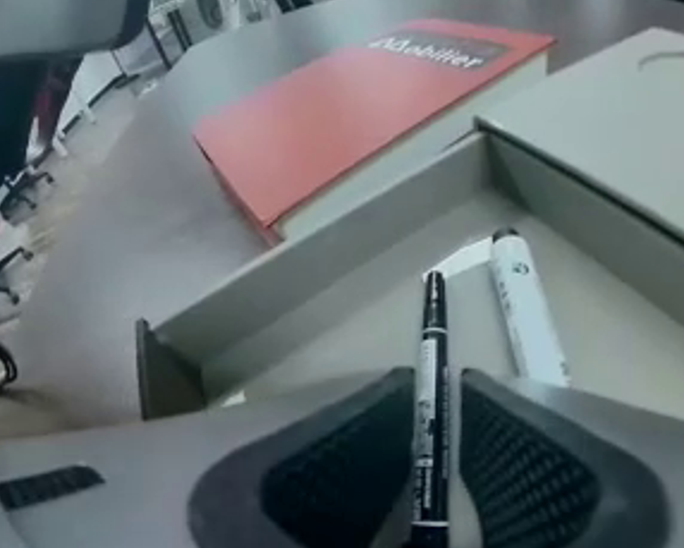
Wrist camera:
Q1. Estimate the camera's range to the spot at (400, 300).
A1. Approximately 15.5 cm

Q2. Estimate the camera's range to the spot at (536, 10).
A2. Approximately 34.2 cm

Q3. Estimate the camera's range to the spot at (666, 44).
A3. Approximately 13.3 cm

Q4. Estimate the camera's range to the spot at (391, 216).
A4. Approximately 15.8 cm

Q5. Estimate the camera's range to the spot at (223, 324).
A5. Approximately 16.0 cm

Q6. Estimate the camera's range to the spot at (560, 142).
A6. Approximately 11.7 cm

